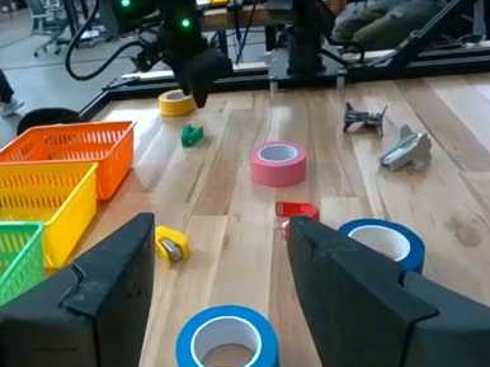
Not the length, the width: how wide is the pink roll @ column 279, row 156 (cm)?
5.8
